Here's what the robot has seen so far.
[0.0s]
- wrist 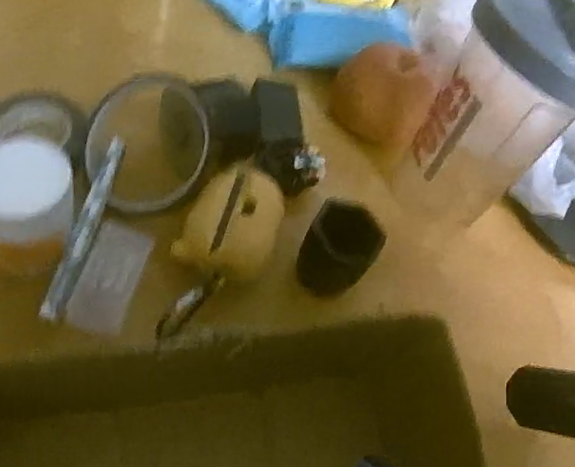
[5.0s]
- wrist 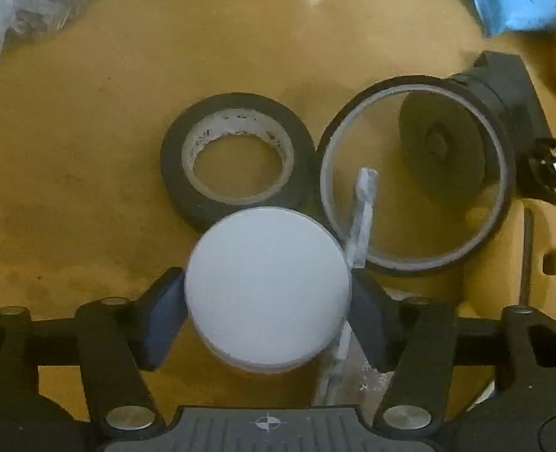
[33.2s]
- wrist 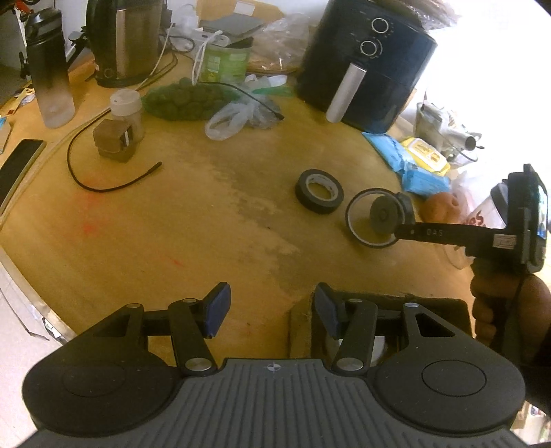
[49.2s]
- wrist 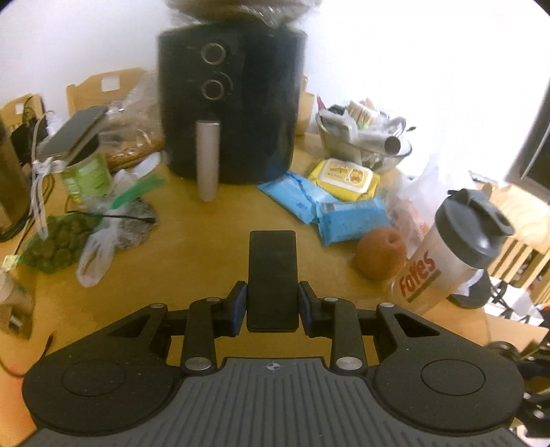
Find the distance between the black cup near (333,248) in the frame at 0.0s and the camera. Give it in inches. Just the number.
13.7

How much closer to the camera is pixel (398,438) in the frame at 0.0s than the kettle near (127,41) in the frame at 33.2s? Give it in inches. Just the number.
2.1

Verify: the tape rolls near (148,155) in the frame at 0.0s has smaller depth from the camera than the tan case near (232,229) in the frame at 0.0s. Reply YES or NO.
NO

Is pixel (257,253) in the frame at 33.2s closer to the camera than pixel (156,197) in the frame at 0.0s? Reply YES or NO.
YES

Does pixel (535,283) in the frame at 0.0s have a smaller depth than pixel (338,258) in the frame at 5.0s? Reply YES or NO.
NO

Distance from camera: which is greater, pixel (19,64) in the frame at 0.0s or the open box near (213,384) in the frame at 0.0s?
pixel (19,64) in the frame at 0.0s

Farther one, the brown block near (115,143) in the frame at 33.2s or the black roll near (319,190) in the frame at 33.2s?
black roll

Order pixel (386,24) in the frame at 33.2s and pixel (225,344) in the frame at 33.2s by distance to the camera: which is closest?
pixel (225,344) in the frame at 33.2s

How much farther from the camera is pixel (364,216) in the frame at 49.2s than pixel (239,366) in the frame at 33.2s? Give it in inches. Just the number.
13.2

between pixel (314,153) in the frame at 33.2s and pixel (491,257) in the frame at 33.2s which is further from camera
pixel (314,153) in the frame at 33.2s

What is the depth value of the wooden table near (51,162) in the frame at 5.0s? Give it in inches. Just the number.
8.9

